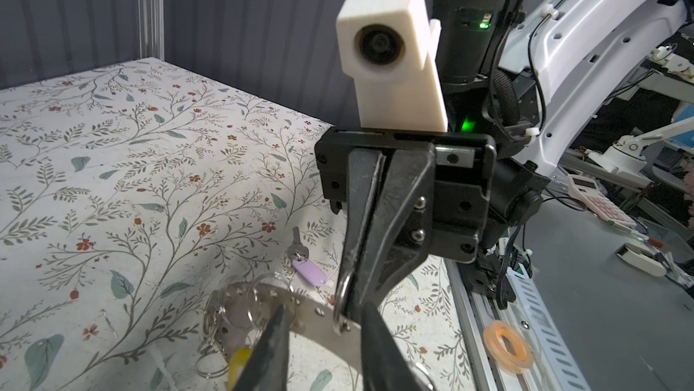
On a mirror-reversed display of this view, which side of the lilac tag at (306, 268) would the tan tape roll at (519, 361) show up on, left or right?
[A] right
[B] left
B
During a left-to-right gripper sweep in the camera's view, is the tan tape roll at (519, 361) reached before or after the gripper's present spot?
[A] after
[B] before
A
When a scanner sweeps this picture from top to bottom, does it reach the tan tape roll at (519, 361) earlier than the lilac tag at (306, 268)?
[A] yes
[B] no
B
